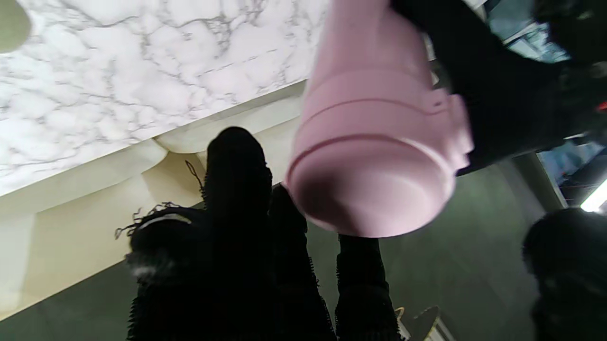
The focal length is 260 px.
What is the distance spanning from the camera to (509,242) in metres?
0.915

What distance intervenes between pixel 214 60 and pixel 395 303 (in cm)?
71.2

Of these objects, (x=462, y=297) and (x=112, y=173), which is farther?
(x=462, y=297)

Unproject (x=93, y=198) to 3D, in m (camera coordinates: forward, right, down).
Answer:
(0.501, -0.396, 0.048)

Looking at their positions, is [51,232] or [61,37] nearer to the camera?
[61,37]

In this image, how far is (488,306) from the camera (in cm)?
78.2

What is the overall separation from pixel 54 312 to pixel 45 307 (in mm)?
17

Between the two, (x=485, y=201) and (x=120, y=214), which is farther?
(x=485, y=201)

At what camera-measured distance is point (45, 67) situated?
21.6cm

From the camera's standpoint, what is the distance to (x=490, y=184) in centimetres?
95.8

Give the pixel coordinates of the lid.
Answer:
(380, 157)

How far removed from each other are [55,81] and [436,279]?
0.908 m

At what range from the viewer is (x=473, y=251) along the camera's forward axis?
2.748 ft

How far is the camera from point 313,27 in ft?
1.227

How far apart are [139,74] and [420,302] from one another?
2.678 ft

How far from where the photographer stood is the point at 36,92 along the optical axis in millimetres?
234

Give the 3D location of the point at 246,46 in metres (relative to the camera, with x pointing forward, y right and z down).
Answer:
(0.336, -0.066, -0.166)

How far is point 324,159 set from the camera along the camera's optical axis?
93 mm
